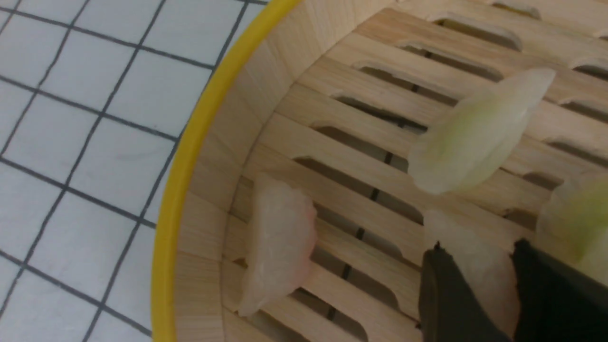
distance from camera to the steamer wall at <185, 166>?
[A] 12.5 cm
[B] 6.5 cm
A
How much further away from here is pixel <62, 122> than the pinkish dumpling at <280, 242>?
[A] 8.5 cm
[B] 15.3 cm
A
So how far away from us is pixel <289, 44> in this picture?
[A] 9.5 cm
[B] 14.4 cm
B
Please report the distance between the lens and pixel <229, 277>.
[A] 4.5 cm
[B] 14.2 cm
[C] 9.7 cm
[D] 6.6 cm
B
